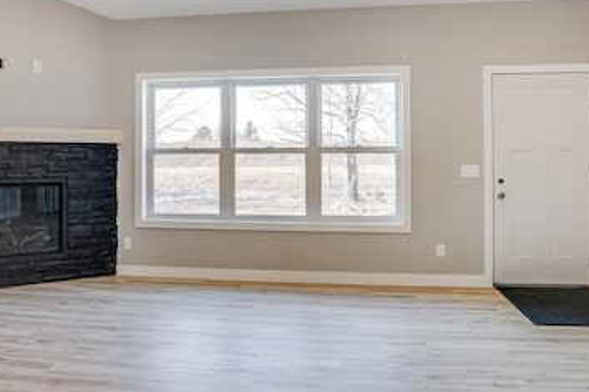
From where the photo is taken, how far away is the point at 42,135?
4779mm

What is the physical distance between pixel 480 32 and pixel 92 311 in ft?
13.6

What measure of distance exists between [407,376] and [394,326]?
2.84ft

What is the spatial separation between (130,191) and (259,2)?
231 cm

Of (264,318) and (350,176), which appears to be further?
(350,176)

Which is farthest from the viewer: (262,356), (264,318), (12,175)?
(12,175)

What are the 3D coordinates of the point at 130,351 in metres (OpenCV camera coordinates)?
(-1.01, 0.94, 3.22)

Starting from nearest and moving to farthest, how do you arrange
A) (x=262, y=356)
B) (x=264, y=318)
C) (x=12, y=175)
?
(x=262, y=356) < (x=264, y=318) < (x=12, y=175)

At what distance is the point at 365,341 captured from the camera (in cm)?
344

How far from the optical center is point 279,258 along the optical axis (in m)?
5.14

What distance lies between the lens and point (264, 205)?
17.2 ft

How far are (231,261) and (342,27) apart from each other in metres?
2.53

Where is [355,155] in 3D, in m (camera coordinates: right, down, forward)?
(0.60, -0.41, 5.10)

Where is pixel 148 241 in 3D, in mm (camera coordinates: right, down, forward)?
(-1498, 453, 5310)

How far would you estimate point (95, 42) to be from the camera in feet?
16.9

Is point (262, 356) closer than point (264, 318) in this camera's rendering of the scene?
Yes

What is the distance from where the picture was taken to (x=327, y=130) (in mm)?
5101

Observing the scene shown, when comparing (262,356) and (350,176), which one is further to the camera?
(350,176)

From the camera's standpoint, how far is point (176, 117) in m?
5.33

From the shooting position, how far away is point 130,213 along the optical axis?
5326mm

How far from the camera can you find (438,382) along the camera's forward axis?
281 centimetres

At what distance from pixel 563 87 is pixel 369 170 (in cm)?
190

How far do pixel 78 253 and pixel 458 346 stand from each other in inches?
144
